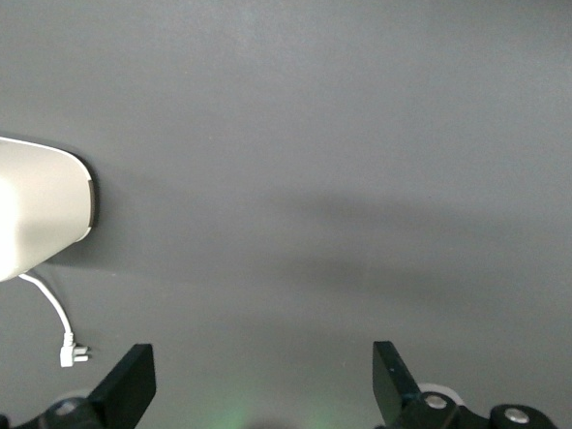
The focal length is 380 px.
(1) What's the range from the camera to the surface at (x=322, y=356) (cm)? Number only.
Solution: 60.3
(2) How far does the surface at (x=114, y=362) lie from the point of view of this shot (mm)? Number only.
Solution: 629
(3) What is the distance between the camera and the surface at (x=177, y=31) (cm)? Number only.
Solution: 46.7
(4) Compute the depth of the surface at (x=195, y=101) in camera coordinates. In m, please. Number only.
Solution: 0.492
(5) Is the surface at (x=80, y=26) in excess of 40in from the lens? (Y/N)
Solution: N
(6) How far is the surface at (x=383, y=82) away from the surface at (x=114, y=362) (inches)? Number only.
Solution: 24.0
